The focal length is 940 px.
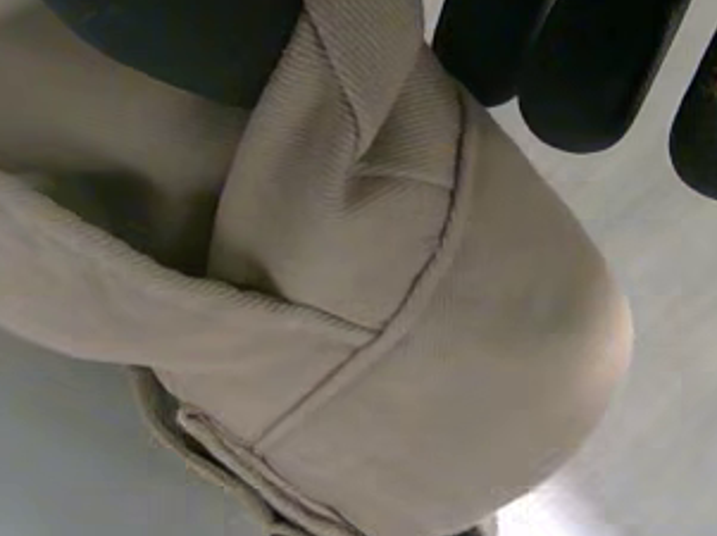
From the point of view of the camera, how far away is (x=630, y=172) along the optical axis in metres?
0.639

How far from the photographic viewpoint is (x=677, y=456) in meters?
0.646

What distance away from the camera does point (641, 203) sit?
2.090 ft

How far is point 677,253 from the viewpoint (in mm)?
630

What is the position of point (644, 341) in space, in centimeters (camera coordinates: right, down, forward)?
(20.0, 5.1, 64.9)

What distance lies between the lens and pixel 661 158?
0.629 m

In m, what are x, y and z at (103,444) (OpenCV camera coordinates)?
(-0.116, 0.080, 0.454)

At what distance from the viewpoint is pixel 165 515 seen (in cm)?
45.7

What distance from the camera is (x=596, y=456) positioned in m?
0.672

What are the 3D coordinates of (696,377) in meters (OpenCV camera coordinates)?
(0.232, 0.075, 0.634)

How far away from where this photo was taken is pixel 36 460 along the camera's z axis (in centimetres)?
43.3

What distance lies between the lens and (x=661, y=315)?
2.102 feet
